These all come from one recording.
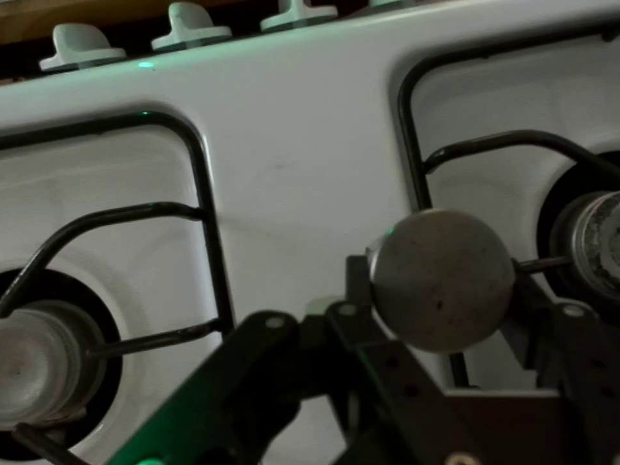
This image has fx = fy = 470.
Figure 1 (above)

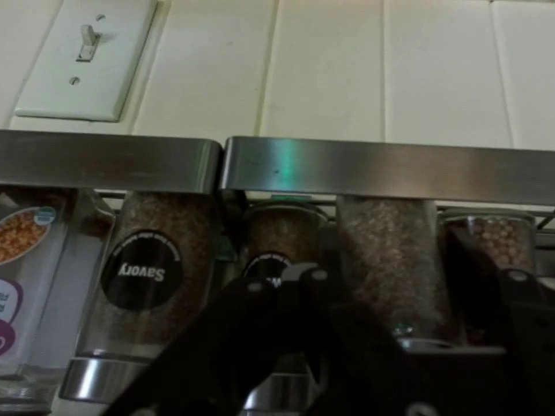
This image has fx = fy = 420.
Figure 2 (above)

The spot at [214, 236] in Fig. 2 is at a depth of 18.5 cm.
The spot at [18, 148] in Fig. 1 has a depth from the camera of 26.2 cm.
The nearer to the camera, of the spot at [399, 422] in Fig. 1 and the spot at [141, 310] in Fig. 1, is the spot at [399, 422] in Fig. 1.
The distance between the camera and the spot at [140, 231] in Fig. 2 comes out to 17.0 cm.
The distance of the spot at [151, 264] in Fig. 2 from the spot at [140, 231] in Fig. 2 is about 1.5 cm.
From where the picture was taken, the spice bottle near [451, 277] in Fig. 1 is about 13.8 cm away.
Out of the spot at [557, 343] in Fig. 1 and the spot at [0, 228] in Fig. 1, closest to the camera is the spot at [557, 343] in Fig. 1.
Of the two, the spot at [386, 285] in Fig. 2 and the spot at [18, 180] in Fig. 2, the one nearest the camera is the spot at [386, 285] in Fig. 2.
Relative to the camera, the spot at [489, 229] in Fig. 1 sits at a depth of 13.8 cm.
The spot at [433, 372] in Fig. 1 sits 22.7 cm from the camera.
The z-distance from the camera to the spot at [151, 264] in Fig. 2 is 16.3 cm.
